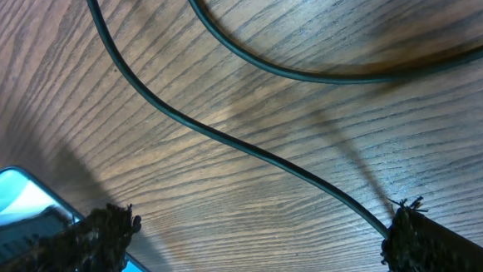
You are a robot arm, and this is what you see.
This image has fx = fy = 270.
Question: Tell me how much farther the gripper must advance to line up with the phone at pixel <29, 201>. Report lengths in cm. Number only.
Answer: 9.1

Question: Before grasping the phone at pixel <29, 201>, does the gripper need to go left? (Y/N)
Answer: Y

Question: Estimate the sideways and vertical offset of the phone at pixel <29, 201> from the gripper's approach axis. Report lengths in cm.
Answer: left: 18.4, down: 7.4

